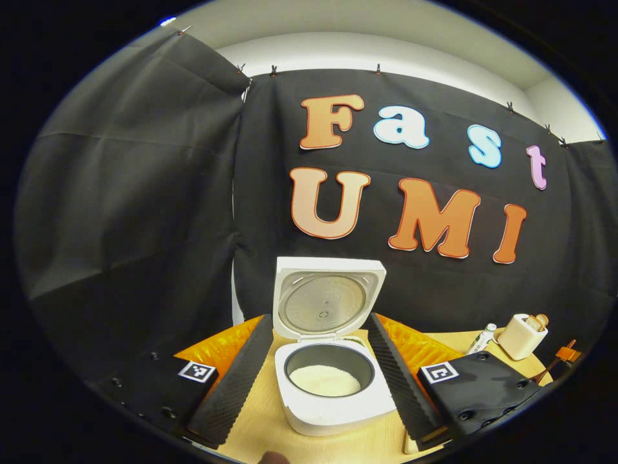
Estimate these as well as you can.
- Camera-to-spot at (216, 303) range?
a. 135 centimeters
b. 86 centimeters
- b
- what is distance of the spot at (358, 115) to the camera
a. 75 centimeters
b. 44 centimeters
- a
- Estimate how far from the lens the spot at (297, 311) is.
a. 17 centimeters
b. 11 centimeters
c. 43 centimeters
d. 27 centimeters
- c
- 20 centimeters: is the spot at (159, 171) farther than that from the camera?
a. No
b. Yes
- b
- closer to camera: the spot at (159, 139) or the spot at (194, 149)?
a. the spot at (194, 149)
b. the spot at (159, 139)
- b
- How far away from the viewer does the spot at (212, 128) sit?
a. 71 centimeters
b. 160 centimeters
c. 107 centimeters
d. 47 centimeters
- a
